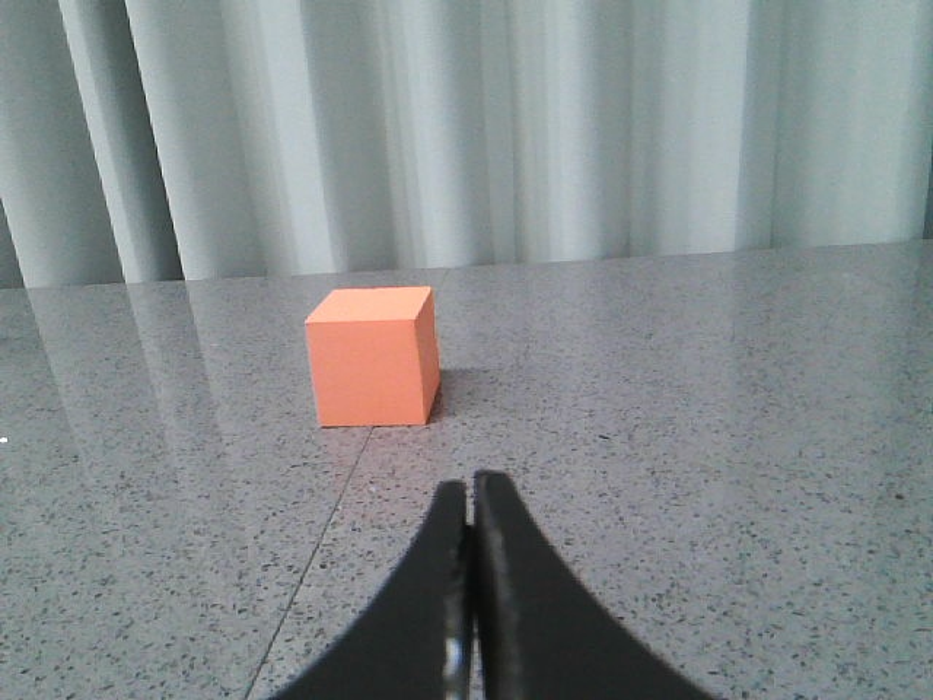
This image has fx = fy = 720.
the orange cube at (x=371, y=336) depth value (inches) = 15
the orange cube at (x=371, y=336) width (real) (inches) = 3
